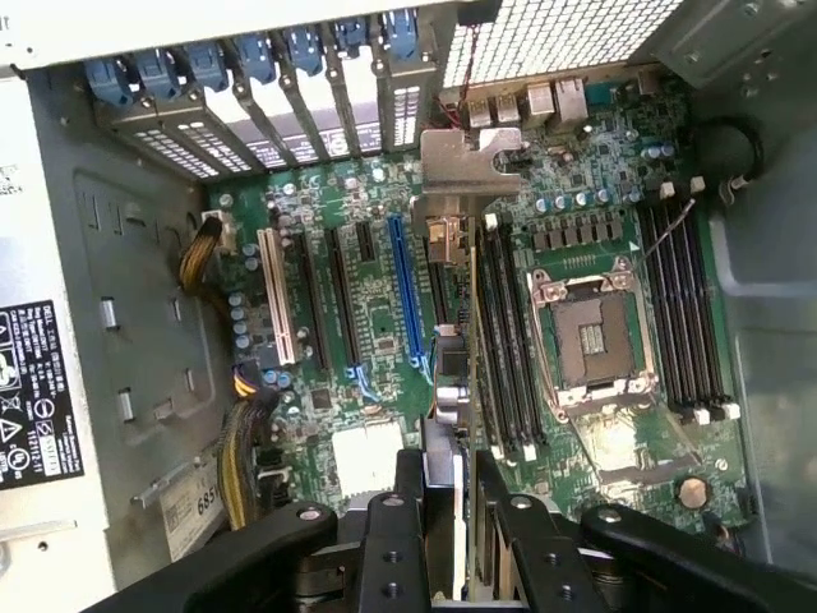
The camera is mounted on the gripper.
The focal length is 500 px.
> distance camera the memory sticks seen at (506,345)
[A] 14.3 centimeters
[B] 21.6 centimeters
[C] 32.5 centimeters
C
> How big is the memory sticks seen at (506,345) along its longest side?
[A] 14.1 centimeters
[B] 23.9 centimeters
A
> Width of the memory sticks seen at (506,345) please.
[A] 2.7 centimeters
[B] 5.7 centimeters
A
